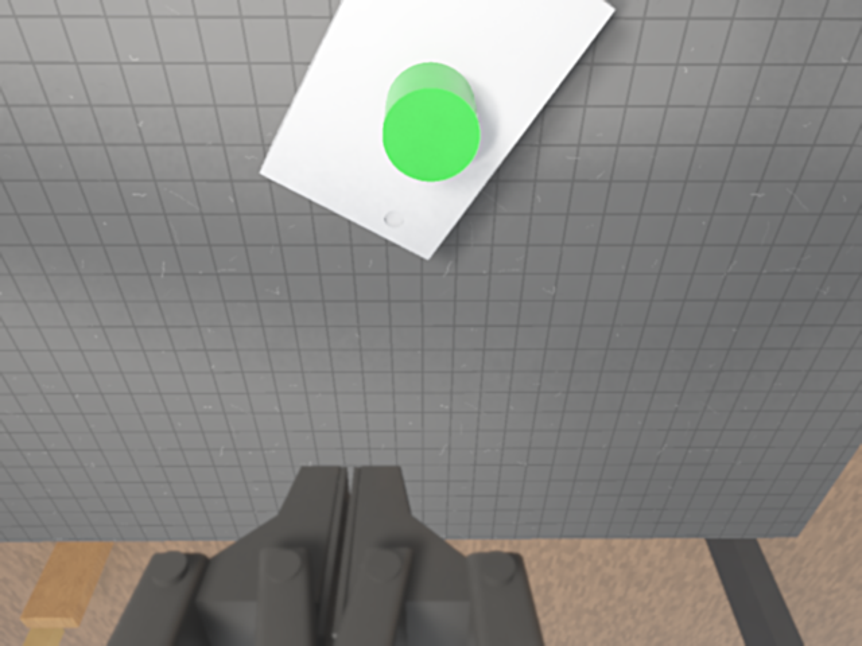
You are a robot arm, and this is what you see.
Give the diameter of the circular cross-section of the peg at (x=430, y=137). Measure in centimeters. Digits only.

4.1

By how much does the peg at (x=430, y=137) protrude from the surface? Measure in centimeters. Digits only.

3.3

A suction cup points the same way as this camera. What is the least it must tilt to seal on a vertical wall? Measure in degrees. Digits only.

50

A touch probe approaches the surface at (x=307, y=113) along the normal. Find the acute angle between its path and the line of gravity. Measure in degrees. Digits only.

0

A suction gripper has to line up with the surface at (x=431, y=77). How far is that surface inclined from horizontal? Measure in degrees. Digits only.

90

